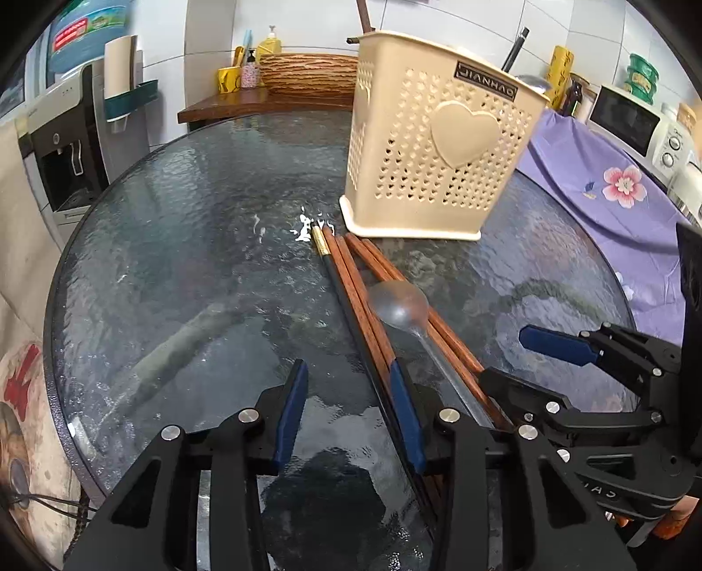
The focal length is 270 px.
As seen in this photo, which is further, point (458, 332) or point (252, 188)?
point (252, 188)

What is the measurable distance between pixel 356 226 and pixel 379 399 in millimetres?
133

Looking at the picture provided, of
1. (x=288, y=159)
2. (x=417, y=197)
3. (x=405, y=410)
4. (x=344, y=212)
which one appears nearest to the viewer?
(x=405, y=410)

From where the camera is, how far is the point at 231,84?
669 mm

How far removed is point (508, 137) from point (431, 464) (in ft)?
0.684

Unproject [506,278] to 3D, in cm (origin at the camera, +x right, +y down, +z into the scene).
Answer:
(14.0, -1.6, 21.4)

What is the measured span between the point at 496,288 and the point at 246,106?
721 mm

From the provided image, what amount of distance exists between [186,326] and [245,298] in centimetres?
4.3

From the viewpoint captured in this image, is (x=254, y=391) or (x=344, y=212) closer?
(x=254, y=391)

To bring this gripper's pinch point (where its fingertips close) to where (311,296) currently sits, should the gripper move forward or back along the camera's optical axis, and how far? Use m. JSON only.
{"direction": "forward", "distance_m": 0.039}

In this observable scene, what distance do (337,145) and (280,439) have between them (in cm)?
38.7

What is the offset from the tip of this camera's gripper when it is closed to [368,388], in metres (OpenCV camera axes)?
(0.010, 0.014, 0.006)

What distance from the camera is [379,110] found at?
133 mm

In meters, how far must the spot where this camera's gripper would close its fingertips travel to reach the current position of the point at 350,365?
0.013

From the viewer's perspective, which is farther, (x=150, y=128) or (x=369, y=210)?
(x=150, y=128)

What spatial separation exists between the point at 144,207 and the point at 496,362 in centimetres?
34.7

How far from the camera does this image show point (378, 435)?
12.1cm

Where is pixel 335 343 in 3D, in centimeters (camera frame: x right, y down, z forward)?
(-0.8, 2.7, 15.1)

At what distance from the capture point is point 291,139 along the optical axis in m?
0.354

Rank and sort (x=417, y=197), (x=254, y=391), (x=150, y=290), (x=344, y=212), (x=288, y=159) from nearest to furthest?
(x=254, y=391) → (x=150, y=290) → (x=417, y=197) → (x=344, y=212) → (x=288, y=159)

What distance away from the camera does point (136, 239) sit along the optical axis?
0.181m

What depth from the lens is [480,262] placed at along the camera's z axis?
0.220m

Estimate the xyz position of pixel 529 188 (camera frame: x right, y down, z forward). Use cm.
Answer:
(35.0, -21.0, 41.1)

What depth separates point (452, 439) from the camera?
66 millimetres

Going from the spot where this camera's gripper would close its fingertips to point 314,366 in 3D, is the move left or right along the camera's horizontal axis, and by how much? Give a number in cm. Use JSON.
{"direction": "left", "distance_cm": 1.9}

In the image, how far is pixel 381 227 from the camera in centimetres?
21.0

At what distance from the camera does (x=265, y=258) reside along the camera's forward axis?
18.5 centimetres
